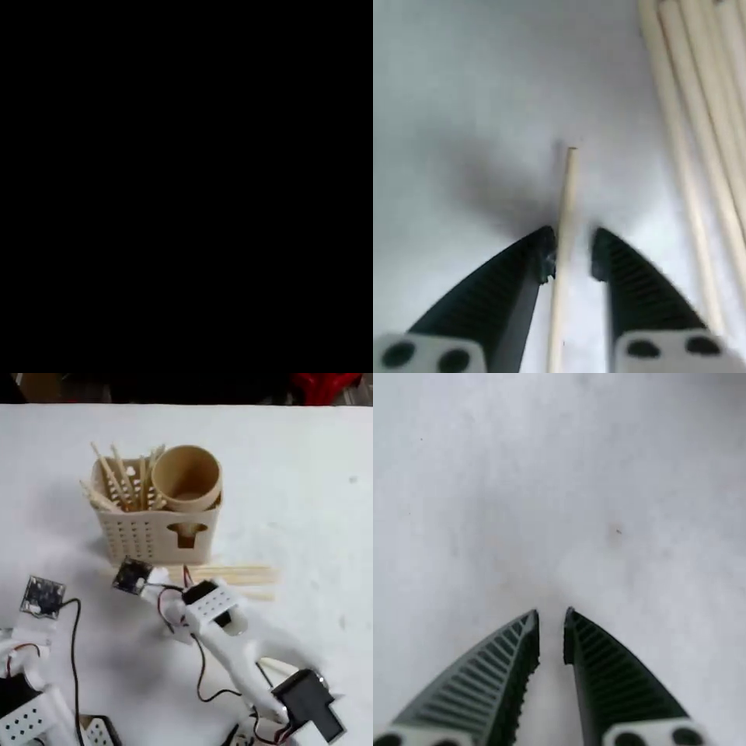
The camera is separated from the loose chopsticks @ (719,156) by 11.8cm.
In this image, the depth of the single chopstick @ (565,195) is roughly 12.3cm.
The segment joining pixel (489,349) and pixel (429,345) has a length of 1.3cm.
